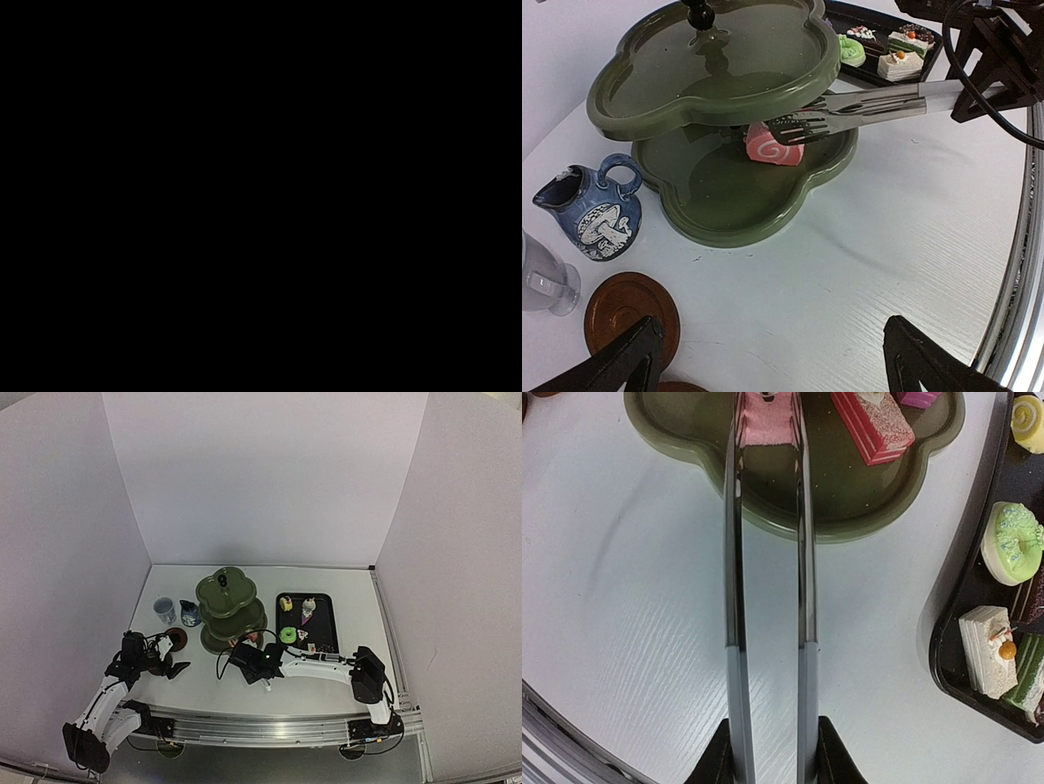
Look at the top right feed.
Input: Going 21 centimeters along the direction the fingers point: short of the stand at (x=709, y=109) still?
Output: No
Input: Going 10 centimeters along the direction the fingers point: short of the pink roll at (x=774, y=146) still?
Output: Yes
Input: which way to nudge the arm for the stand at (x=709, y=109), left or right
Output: Confirmed: left.
